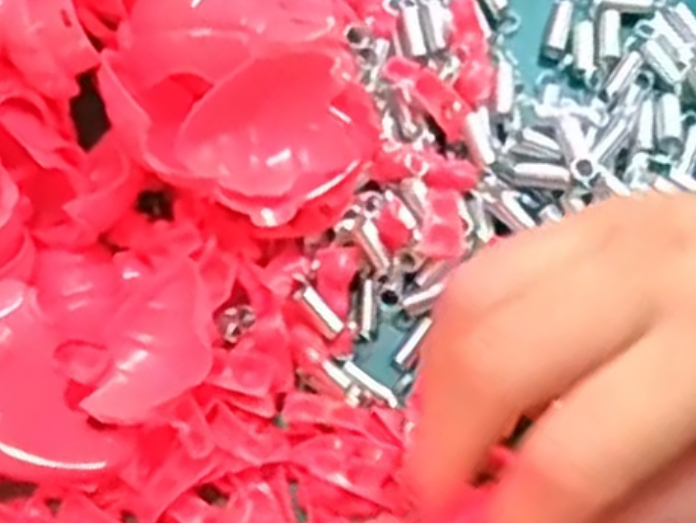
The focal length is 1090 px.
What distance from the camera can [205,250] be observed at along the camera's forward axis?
30.7 centimetres

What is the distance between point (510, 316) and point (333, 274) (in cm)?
9.4

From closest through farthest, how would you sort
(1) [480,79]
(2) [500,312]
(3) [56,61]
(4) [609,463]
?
(4) [609,463]
(2) [500,312]
(3) [56,61]
(1) [480,79]

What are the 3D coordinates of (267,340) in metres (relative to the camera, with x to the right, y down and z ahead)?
(-0.022, 0.022, 0.296)

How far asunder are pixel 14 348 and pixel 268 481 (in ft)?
0.257

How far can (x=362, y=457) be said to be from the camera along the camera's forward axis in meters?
0.299

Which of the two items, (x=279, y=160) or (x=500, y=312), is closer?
(x=500, y=312)

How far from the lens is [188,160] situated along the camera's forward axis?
0.288 meters

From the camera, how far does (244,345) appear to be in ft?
0.980

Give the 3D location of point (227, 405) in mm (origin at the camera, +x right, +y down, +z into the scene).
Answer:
(-33, 40, 297)

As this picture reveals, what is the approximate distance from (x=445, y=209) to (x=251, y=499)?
0.324ft

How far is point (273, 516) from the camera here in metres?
0.295

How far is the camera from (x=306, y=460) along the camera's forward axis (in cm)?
29.9

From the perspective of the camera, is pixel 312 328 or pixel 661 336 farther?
pixel 312 328

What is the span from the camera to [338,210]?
0.997 feet

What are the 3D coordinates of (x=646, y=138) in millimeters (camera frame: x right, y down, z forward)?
(88, -36, 329)

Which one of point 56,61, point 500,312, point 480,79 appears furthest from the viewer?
point 480,79

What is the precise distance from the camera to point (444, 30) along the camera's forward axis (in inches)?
13.28

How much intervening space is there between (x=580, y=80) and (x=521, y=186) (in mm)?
42

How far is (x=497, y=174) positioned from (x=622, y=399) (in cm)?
12.7

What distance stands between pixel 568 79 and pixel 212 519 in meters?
0.170

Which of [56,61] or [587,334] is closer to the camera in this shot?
[587,334]

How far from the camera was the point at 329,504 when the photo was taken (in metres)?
0.300
